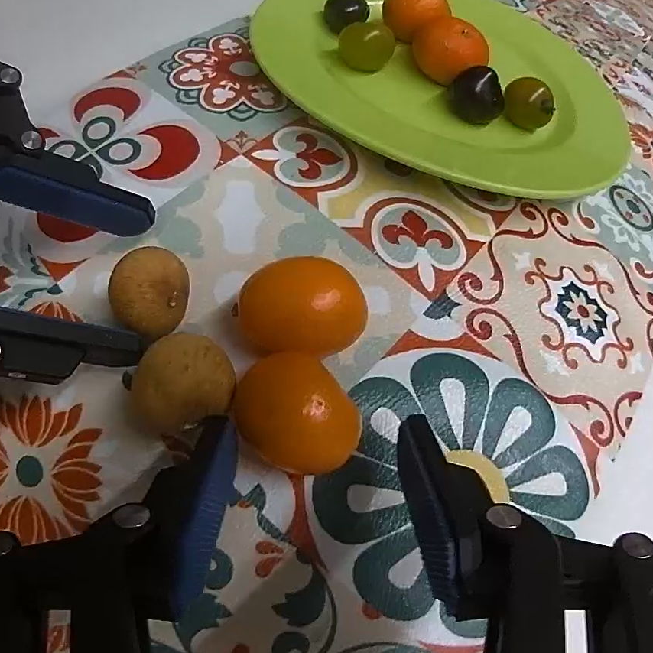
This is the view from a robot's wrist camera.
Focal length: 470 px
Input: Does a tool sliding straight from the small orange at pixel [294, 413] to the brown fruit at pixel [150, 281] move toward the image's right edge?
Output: no
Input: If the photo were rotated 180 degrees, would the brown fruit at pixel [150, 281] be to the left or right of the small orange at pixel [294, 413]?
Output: right
